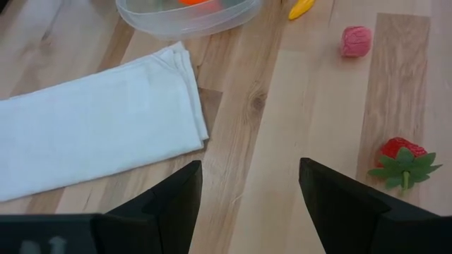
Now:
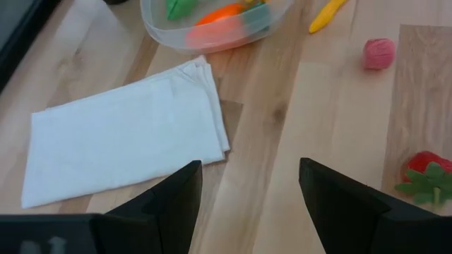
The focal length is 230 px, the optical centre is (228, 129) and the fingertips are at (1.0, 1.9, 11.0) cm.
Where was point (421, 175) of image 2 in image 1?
[393, 160]
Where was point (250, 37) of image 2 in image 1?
[229, 22]
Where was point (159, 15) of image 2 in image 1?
out of view
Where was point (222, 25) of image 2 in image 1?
[201, 9]
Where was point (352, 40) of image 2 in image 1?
[331, 27]
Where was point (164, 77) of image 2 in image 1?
[140, 64]
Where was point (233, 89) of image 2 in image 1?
[212, 76]
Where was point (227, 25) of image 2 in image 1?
[206, 9]
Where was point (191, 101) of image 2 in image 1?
[168, 89]
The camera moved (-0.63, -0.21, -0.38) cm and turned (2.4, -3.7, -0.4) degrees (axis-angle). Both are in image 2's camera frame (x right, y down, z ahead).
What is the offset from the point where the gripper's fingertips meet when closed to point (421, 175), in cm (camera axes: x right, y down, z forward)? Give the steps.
Same point in image 1: (393, 160)
Lens distortion: small
Corrected for the turn = (393, 160) rotated by (-2.4, 3.7, 0.4) degrees = (418, 173)
Disparity in x = 418 − 421 = -3 px, too small to triangulate
Depth ≈ 16.2 cm
Right of the camera ≈ 13.9 cm
Down from the camera ≈ 3.3 cm
Offset = (right, down, depth) − fingertips = (13.9, 3.3, 16.2) − (1.0, 1.9, 11.0) = (12.9, 1.4, 5.2) cm
Between the fingers? no
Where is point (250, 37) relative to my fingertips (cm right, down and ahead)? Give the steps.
Same point in image 1: (229, 22)
Lens distortion: small
Corrected for the turn = (229, 22) rotated by (-2.4, 3.7, 0.4) degrees = (244, 33)
Disparity in x = 244 − 250 = -6 px, too small to triangulate
Depth ≈ 23.7 cm
Right of the camera = (x − centre x) × depth ÷ focal length = (250 − 228) × 23.7 ÷ 230 = 2.3 cm
Down from the camera = (y − centre y) × depth ÷ focal length = (37 − 129) × 23.7 ÷ 230 = -9.5 cm
Offset = (right, down, depth) − fingertips = (2.3, -9.5, 23.7) − (1.0, 1.9, 11.0) = (1.3, -11.4, 12.7) cm
Between the fingers? no
